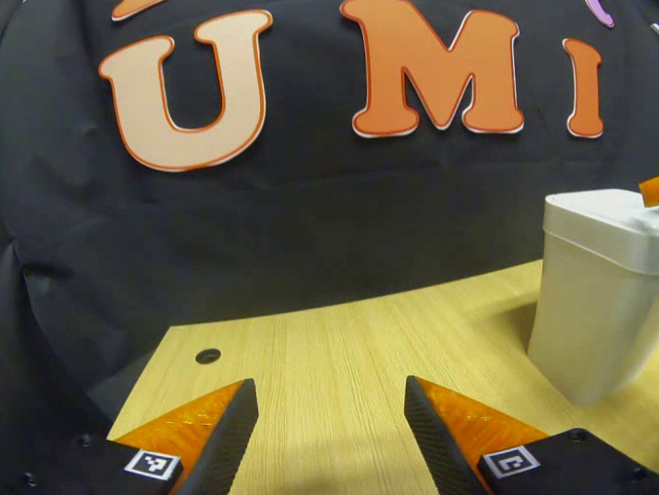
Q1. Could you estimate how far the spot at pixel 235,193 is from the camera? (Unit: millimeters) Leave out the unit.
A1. 492

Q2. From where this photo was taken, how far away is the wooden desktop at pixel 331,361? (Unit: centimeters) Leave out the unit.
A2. 51.2

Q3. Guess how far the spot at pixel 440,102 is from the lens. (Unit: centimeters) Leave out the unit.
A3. 47.8

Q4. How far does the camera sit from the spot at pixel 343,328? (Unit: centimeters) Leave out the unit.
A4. 59.3

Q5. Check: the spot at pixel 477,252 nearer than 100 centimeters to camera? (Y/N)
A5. Y

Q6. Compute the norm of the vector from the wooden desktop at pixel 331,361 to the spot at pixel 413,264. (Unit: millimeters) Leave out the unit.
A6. 283

